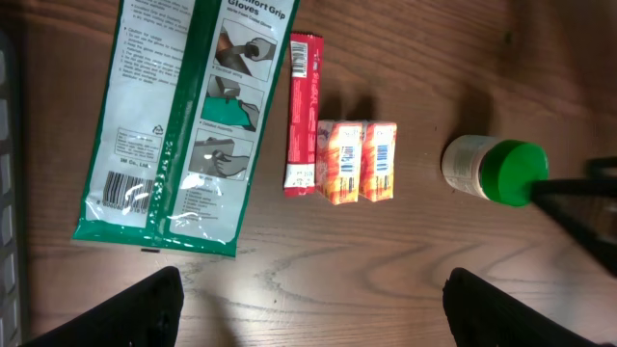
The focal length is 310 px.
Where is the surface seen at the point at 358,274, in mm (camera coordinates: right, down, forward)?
(56, 119, 373)

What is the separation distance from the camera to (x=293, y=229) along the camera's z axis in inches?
13.25

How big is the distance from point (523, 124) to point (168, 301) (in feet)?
1.503

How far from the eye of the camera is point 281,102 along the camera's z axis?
303 mm

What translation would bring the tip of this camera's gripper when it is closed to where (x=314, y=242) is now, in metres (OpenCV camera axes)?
(0.005, 0.042, 0.252)

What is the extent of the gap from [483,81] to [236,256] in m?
0.347

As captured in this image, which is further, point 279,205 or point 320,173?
point 279,205

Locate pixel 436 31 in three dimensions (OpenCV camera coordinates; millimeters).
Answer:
(136, -156, 339)

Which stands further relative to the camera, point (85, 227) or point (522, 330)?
point (85, 227)

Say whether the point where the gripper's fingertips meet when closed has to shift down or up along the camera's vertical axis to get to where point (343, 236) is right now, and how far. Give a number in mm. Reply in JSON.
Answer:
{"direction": "down", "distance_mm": 37}

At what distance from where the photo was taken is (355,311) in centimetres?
38.3

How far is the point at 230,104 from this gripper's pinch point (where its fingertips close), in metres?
0.216

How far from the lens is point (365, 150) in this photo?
0.942 ft

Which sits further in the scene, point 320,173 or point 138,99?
point 320,173

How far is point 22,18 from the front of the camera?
0.769 ft

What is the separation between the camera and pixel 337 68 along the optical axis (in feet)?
1.033

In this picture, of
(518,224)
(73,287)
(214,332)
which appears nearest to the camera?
(73,287)

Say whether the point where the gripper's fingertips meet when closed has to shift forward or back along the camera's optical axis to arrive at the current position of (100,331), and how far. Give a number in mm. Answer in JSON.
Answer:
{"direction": "back", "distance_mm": 35}

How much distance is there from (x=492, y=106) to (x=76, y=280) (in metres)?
0.483

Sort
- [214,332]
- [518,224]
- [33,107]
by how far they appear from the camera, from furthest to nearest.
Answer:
[518,224], [214,332], [33,107]

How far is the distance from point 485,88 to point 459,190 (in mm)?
127

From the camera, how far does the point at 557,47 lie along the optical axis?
0.394 metres

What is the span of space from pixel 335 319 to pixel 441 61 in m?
0.324

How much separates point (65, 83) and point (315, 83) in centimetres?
21.0

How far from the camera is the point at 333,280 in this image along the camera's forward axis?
364 millimetres

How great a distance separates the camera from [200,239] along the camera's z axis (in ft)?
0.965

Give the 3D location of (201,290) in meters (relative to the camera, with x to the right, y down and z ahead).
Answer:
(-0.112, 0.119, 0.320)
